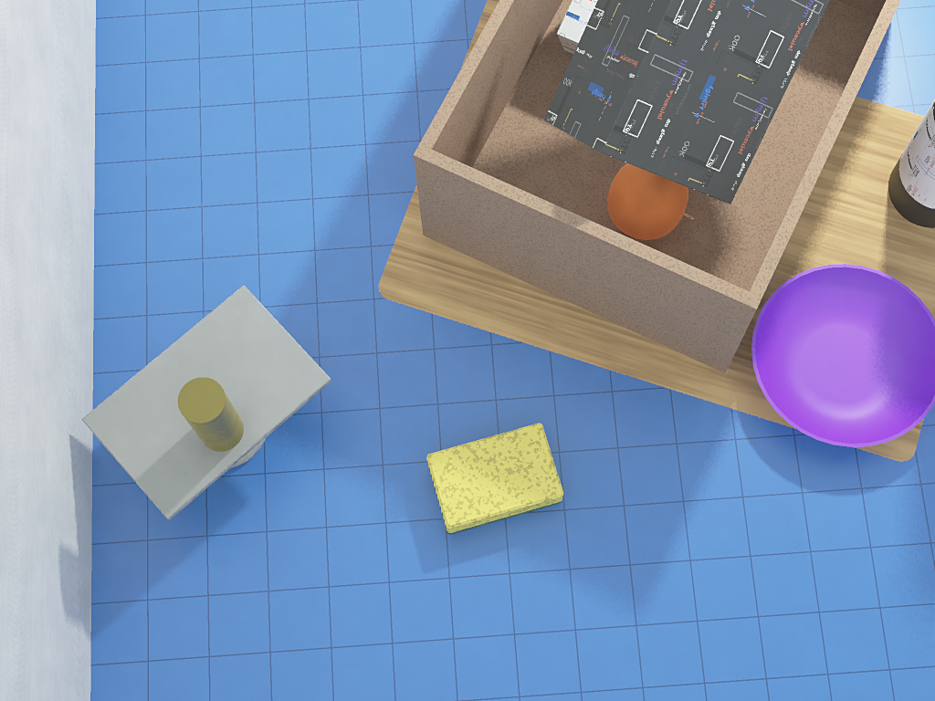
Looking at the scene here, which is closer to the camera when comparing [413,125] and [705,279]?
[705,279]

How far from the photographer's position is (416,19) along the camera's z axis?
144.6cm

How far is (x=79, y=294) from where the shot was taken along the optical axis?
131.5 cm

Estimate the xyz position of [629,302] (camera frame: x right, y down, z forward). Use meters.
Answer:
(0.138, -0.041, 1.284)

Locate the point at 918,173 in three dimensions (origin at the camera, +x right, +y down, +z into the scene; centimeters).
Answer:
(39.0, -15.3, 130.3)

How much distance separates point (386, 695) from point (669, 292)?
1.337 feet

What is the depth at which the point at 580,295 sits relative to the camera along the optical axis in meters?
1.324

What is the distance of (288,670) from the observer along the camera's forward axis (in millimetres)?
1258

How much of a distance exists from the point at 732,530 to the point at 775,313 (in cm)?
19.6

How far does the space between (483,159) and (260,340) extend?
0.287 metres

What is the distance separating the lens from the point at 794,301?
52.47 inches

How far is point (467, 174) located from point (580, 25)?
0.764 feet

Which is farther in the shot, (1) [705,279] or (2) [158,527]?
(2) [158,527]

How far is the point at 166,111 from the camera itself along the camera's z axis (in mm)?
1420

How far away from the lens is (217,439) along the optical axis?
119.4 centimetres

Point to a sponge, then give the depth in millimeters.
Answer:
[495, 478], 1275 millimeters

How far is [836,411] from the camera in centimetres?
131.4

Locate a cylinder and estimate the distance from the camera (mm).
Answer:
[211,413], 1147 mm

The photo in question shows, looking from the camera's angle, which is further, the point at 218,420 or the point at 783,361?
the point at 783,361
